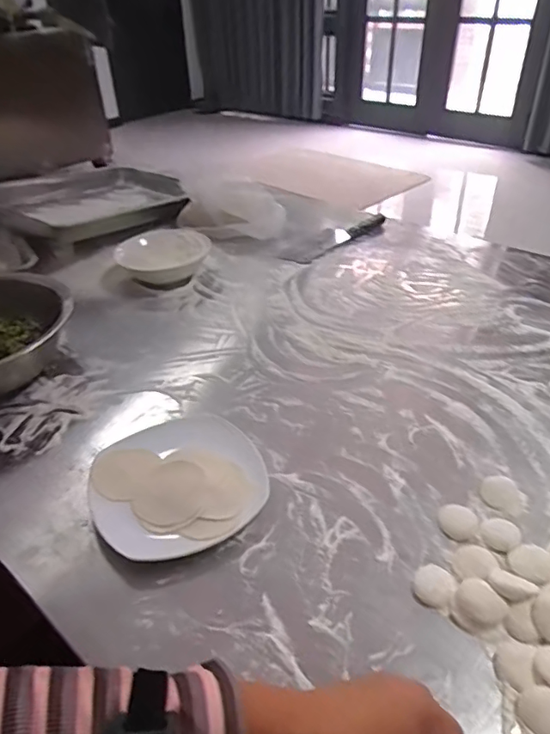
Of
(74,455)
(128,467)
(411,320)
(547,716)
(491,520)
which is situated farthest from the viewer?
(411,320)

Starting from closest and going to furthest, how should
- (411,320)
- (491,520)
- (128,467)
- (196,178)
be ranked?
(491,520), (128,467), (411,320), (196,178)

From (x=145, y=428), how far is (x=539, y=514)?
447mm

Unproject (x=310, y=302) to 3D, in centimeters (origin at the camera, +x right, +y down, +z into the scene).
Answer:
(6.0, -10.7, 87.5)

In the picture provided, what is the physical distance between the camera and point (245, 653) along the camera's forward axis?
16.86 inches

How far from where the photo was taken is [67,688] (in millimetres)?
284

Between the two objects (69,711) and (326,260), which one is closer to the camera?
(69,711)

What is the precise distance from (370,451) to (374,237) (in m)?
0.638

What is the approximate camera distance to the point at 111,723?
272mm

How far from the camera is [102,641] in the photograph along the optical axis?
46.0 centimetres

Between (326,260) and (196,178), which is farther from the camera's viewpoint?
(196,178)

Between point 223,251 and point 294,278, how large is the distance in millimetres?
199

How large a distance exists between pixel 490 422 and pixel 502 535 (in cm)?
17.0

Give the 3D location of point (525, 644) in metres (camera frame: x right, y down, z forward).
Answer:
(0.202, 0.224, 0.423)

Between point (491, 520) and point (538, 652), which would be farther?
point (491, 520)

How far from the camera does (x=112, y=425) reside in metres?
0.661

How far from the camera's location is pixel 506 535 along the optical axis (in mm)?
500

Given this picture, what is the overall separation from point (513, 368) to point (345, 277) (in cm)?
34.5

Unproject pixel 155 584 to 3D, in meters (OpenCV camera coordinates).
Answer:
(-0.112, 0.203, 0.488)

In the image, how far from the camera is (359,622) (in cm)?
44.6

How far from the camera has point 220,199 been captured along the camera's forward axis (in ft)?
3.666

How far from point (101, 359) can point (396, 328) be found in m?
0.449

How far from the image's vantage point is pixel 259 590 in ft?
1.549
